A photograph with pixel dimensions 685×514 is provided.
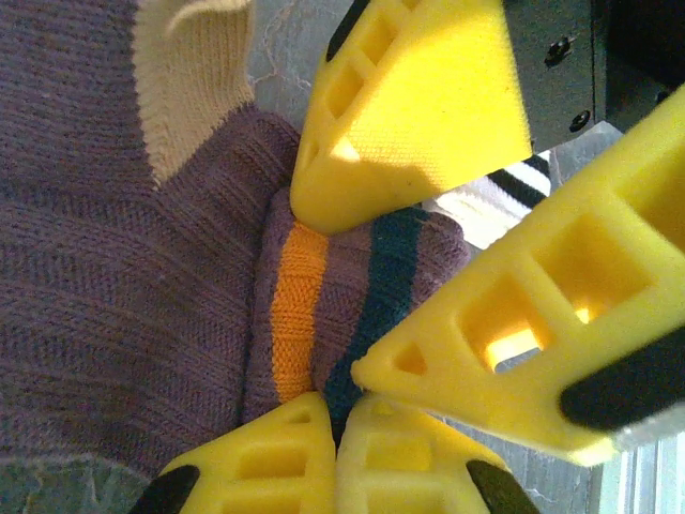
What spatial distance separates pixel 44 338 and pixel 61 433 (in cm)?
1.9

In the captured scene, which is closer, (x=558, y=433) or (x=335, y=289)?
(x=558, y=433)

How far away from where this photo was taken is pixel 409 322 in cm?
6.4

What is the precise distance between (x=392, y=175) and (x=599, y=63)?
5.1 cm

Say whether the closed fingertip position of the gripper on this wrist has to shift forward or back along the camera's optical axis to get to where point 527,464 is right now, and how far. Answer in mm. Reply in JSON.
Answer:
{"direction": "forward", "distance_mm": 75}

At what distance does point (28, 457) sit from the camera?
0.075m

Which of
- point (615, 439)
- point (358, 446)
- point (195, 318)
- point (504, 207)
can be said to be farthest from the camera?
point (504, 207)

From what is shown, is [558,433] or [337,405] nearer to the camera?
[558,433]

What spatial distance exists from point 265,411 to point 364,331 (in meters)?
0.026

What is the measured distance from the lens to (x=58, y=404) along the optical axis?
0.249 ft

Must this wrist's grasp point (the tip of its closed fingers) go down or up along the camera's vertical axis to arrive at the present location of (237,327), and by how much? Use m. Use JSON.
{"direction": "up", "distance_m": 0.020}

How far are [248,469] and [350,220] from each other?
5.6cm

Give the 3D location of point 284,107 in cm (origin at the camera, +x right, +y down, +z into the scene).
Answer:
(-1.5, -4.2, 11.8)

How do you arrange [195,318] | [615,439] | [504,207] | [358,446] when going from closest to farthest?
[615,439], [358,446], [195,318], [504,207]

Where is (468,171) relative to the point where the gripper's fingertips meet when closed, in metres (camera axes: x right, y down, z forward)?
(0.031, -0.056, 0.008)

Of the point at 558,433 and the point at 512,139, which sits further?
the point at 512,139

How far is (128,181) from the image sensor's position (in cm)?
8.0

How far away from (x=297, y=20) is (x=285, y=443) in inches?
4.54

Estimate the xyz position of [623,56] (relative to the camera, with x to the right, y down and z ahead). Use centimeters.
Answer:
(6.0, -4.2, 8.7)

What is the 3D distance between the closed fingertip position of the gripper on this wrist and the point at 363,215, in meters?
0.045

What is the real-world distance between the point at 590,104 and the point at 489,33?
3.9cm

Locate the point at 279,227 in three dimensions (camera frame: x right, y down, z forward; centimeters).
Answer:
(-1.3, -0.7, 9.5)

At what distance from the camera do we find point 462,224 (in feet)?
0.499

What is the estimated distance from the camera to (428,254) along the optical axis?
92 millimetres

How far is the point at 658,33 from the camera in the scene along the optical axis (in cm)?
7.7

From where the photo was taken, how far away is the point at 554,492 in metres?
0.178

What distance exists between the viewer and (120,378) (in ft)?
0.266
